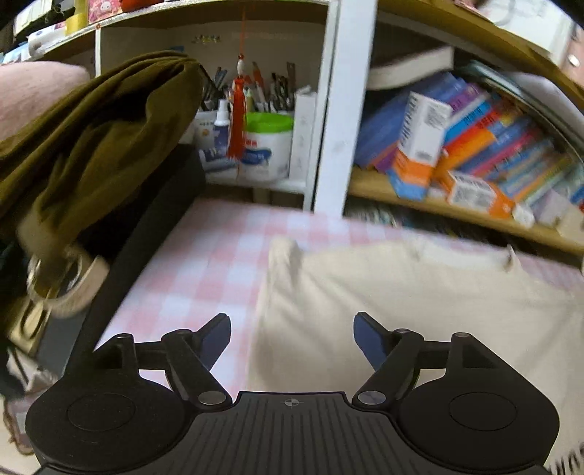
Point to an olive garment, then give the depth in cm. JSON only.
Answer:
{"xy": [102, 124], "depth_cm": 16.8}

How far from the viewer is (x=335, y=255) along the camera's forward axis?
301 millimetres

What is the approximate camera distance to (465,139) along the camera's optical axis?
0.343m

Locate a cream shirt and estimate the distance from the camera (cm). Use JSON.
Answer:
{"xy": [401, 299], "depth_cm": 25.9}

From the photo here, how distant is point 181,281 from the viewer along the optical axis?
0.813 ft

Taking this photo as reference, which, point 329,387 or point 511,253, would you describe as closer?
point 329,387

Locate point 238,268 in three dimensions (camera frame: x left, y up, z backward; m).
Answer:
(0.055, -0.016, -0.271)

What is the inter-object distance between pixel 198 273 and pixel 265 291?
7.2cm

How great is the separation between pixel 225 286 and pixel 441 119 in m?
0.319

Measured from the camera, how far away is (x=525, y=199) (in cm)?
37.6

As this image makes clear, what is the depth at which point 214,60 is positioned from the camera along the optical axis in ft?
1.542

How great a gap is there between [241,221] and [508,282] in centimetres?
37.6

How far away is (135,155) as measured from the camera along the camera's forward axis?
179 mm

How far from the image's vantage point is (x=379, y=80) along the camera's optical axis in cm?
28.1

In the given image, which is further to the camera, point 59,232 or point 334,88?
point 334,88

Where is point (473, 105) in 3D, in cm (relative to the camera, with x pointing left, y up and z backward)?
(-28.1, 22.7, -31.0)

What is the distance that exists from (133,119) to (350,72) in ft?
0.741

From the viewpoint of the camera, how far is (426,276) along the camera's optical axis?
0.947ft

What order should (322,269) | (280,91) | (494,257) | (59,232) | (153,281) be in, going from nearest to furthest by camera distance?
(59,232)
(153,281)
(322,269)
(494,257)
(280,91)
